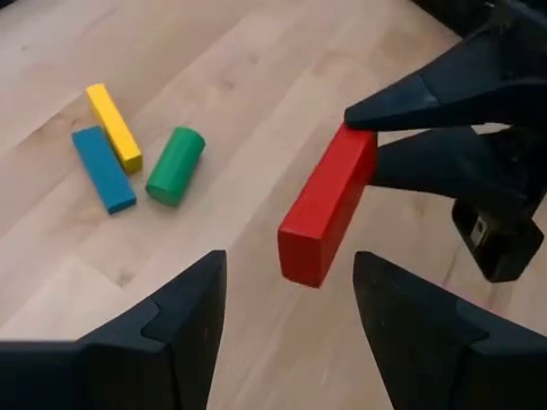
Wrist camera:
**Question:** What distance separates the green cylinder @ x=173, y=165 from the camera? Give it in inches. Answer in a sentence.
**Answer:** Along the camera's viewing axis, the green cylinder @ x=173, y=165 is 11.5 in out.

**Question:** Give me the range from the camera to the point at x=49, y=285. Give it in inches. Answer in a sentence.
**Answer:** In this image, the depth of the point at x=49, y=285 is roughly 10.0 in.

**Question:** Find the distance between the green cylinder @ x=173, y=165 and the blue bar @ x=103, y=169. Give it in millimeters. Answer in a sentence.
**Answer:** The actual distance between the green cylinder @ x=173, y=165 and the blue bar @ x=103, y=169 is close to 55 mm.

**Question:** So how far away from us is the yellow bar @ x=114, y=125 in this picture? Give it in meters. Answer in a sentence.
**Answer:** The estimated depth of the yellow bar @ x=114, y=125 from the camera is 0.292 m.

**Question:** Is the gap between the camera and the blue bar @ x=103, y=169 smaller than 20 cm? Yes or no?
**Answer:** No

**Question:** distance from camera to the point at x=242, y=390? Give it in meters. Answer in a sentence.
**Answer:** The point at x=242, y=390 appears at a camera distance of 0.268 m.

